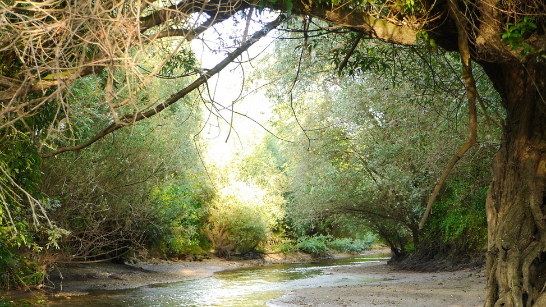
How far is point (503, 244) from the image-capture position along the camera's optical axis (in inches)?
267

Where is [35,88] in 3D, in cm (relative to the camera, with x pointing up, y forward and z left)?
(55, 574, 204)

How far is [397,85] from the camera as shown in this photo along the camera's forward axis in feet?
40.9

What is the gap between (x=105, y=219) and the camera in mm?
23616

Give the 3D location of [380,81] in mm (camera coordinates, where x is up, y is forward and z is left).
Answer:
(2301, 21125, -3462)

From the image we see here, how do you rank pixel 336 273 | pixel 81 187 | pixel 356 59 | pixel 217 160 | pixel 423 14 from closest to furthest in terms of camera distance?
pixel 423 14
pixel 356 59
pixel 81 187
pixel 336 273
pixel 217 160

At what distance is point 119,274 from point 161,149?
8035 mm

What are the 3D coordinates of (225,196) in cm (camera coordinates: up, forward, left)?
(-264, 4032, 288)

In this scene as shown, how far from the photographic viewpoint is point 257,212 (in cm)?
4130

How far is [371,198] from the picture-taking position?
2928 cm

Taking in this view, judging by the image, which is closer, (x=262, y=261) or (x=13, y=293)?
(x=13, y=293)

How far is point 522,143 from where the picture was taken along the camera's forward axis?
7123 millimetres

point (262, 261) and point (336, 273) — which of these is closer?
point (336, 273)

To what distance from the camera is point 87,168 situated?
2190 cm

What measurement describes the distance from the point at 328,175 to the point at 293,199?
32.2 feet

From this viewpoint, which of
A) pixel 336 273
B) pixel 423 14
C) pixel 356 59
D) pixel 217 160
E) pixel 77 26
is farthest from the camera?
pixel 217 160

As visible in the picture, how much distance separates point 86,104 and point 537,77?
9.55 meters

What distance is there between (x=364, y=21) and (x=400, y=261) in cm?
2997

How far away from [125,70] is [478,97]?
343 centimetres

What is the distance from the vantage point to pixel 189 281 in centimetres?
3018

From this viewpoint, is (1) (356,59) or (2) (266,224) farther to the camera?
(2) (266,224)

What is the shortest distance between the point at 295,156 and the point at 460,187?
408 inches

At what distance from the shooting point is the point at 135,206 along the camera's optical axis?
2589 cm
